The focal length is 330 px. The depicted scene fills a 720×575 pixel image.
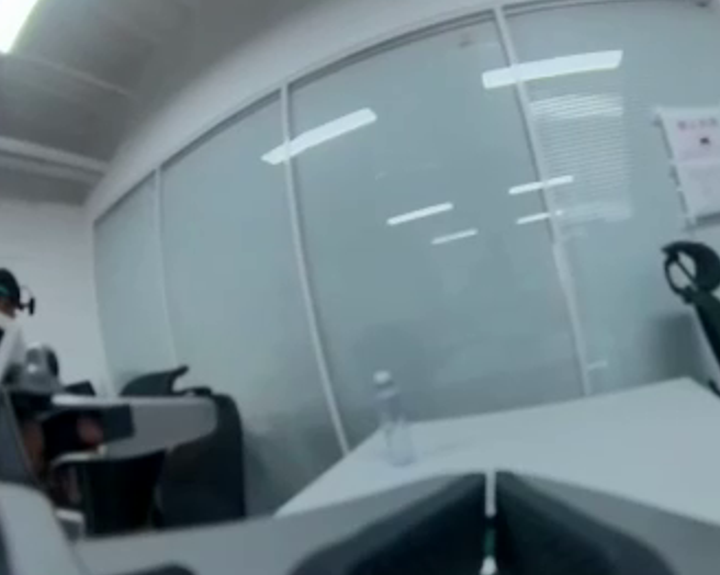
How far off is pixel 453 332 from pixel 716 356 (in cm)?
98.2

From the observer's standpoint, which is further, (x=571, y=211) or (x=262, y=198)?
(x=262, y=198)

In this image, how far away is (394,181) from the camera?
137.3 centimetres

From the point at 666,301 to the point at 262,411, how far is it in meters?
1.925

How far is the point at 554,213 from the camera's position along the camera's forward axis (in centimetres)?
104.6

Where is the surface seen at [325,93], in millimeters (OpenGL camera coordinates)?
(-213, 937, -1579)

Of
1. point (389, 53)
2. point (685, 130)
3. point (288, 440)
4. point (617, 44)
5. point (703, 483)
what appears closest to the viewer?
point (703, 483)

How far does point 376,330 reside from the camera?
1.397 metres

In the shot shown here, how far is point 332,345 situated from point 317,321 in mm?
130

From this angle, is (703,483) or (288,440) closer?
(703,483)

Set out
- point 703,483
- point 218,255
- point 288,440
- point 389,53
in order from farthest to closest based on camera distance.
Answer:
point 218,255 → point 288,440 → point 389,53 → point 703,483

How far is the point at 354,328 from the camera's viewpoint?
1450mm

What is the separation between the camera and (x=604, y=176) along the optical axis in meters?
0.955

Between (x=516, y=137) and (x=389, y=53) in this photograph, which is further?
(x=389, y=53)

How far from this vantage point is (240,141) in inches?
72.85

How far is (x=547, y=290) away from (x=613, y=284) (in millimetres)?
250

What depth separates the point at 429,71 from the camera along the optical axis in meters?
1.320

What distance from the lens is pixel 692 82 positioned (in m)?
0.757

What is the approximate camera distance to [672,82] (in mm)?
803

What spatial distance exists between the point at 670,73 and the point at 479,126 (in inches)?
33.34

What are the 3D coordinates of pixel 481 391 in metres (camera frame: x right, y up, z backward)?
(0.450, -0.406, -1.170)

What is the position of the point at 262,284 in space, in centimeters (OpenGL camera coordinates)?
(-48.1, 1.8, -171.6)

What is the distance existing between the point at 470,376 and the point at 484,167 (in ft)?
2.701
